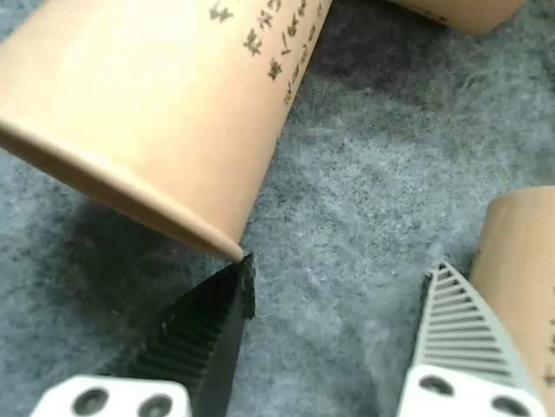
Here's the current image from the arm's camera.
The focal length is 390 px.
depth to the spot at pixel (346, 36) (mm): 147
depth to the spot at pixel (208, 391) (mm): 84
depth to the cup at pixel (147, 112) (mm): 69
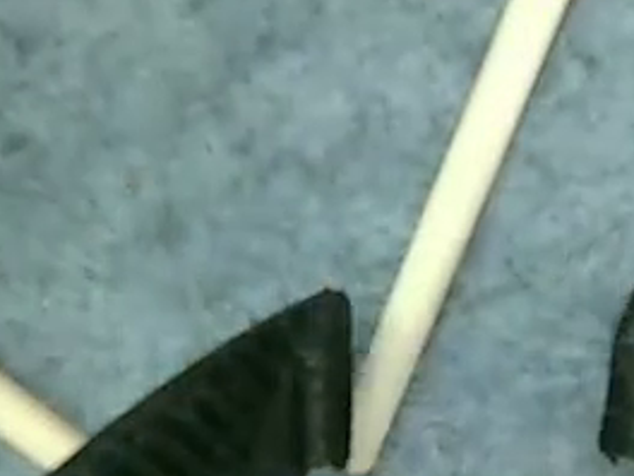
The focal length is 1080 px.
depth to the spot at pixel (210, 342) (mm): 139
depth to the spot at pixel (421, 44) (mm): 124
depth to the spot at pixel (618, 68) (mm): 120
